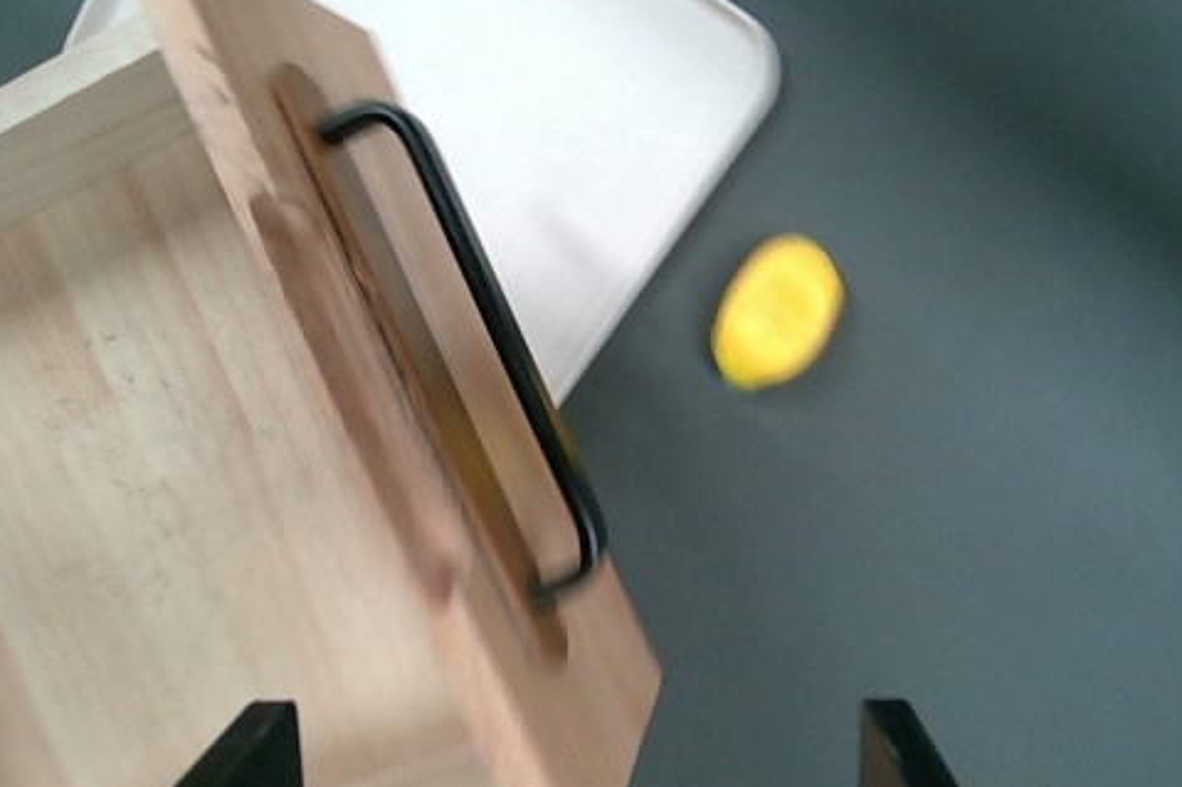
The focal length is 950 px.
(1) A vertical partition drawn in the image halfway between the thin black handle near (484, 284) and the lemon splits the picture in two. Which part holds the lemon: left or right?
Solution: Right.
(2) If the thin black handle and the lemon were lined up directly in front of the lens without changing how far each is from it, which would be at least partly hidden, the thin black handle or the lemon?
Solution: The lemon.
(3) When the lemon is pulled away from the thin black handle, which side of the lemon goes last, left or right?
Solution: Left.
(4) To make 'the thin black handle is ___ the camera than the lemon' false, which would you put in the blank, closer to or farther from?
Solution: Farther from.
